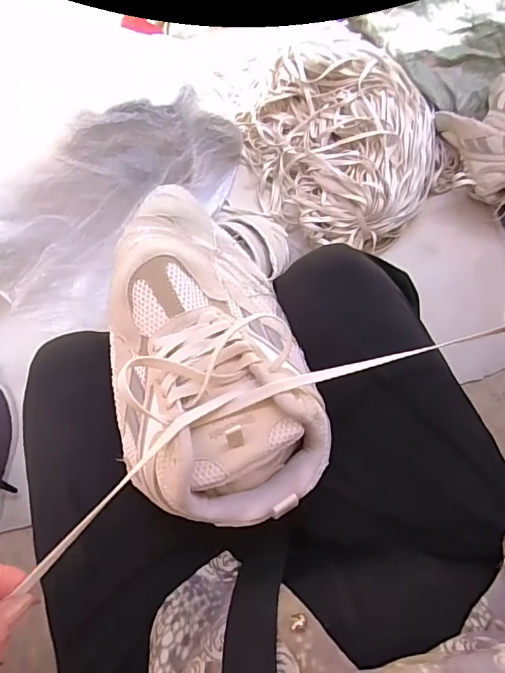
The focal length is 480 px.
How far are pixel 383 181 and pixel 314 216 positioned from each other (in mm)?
121

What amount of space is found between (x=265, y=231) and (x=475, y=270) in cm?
36.6

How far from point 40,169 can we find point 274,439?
0.501 meters

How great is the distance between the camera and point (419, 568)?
0.287 m

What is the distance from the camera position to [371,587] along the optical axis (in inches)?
11.07

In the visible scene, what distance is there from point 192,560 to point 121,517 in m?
0.062

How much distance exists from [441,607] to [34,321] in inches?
21.61

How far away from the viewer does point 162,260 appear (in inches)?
13.70

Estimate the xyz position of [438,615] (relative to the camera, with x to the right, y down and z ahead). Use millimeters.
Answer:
(100, 150, 258)

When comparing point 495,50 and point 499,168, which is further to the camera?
point 495,50

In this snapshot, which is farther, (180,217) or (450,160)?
(450,160)

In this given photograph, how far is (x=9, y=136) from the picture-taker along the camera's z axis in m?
1.186

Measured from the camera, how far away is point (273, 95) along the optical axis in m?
0.864

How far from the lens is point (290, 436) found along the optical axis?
0.307 meters

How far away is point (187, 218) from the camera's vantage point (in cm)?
44.2

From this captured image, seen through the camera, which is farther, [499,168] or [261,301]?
[499,168]

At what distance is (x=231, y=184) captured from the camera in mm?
874

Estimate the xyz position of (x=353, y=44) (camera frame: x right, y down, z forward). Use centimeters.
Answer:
(18.0, -51.9, 85.4)

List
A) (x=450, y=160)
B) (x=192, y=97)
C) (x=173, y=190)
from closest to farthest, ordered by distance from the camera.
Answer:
(x=173, y=190) → (x=192, y=97) → (x=450, y=160)

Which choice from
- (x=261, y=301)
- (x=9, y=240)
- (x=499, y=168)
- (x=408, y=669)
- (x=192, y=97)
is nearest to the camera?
(x=408, y=669)

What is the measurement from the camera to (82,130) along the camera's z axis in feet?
1.989

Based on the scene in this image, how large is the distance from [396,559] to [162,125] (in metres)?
0.584

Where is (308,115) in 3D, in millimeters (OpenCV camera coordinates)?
(100, -391, 848)
